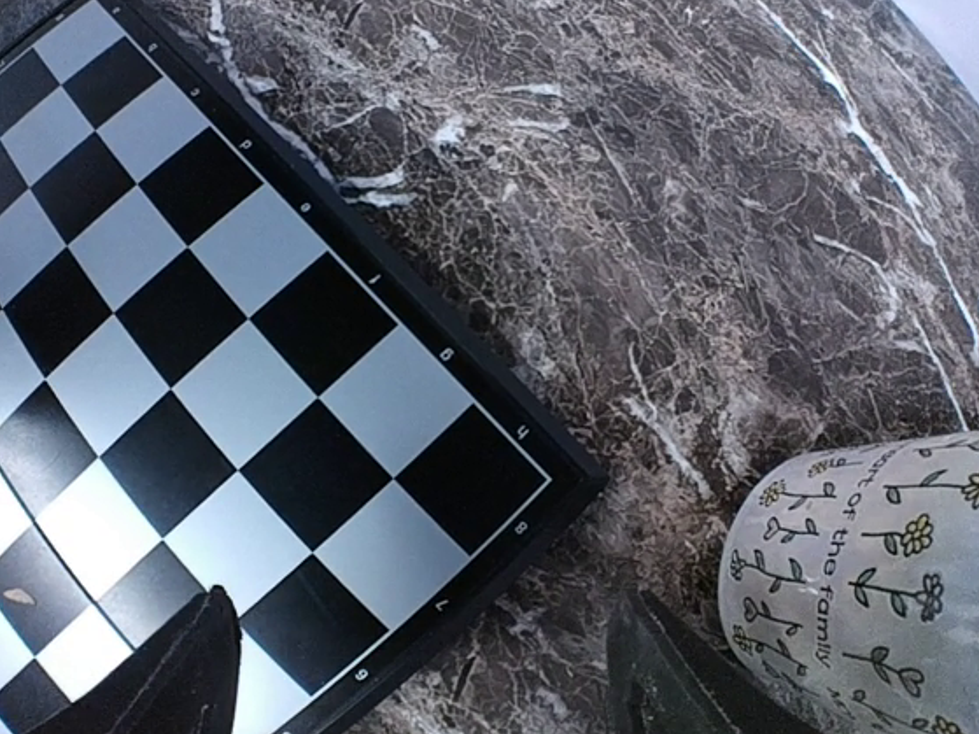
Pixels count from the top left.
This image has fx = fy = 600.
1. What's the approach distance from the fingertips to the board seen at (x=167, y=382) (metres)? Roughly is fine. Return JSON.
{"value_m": 0.08}
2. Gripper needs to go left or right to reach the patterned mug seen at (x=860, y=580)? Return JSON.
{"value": "right"}
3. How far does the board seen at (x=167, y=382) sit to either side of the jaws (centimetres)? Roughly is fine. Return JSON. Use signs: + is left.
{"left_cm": 8}
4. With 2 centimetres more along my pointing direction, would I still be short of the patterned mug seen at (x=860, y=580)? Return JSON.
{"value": false}
